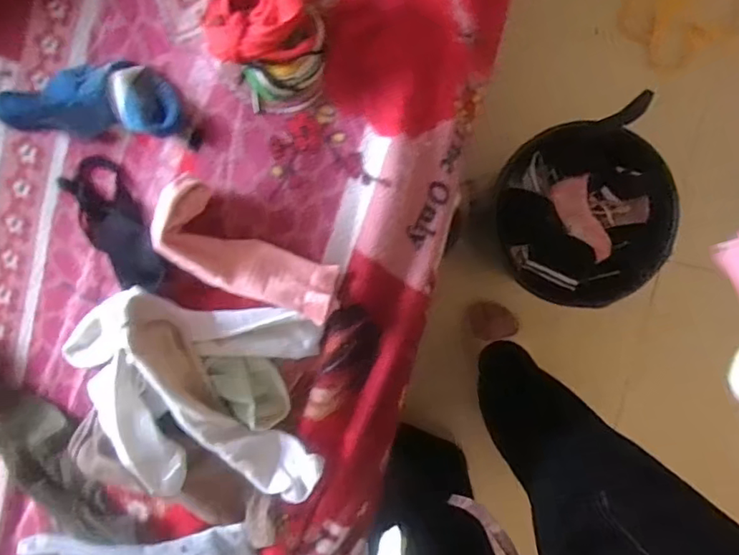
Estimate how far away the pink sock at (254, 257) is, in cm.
53.5
